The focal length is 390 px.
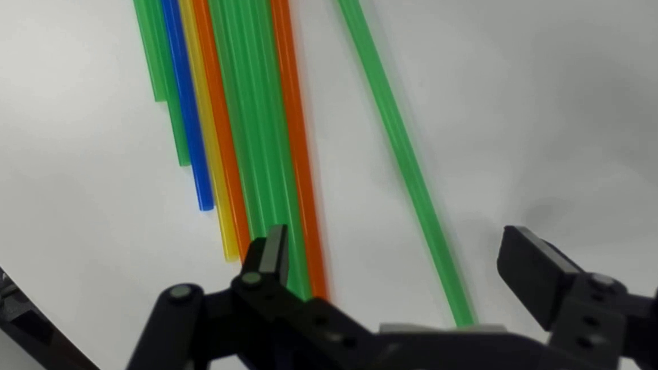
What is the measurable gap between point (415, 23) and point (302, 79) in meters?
0.053

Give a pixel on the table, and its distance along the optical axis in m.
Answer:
(70, 156), 0.248 m

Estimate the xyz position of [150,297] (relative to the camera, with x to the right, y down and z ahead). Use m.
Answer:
(-0.124, 0.077, 0.263)

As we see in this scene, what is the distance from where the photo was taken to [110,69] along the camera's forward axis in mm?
214

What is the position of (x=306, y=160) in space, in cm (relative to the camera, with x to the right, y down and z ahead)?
(-1.1, -1.2, 18.6)

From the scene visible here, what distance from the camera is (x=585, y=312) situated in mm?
93

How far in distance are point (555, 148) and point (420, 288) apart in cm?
8.4

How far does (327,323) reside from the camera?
89 millimetres

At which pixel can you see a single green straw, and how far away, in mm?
[406,152], 168 mm

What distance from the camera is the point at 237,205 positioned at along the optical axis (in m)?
0.206

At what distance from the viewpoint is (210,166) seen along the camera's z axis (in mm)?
206

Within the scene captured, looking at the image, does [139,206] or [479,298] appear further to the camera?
[139,206]

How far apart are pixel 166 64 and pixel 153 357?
0.515 feet

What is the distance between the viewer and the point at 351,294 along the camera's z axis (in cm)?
20.1

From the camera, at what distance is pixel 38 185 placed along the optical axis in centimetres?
27.0

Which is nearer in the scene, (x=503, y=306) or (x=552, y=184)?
(x=552, y=184)

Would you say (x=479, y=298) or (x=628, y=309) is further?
(x=479, y=298)

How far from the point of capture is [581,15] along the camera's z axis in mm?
133

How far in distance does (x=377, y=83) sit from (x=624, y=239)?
0.111 metres
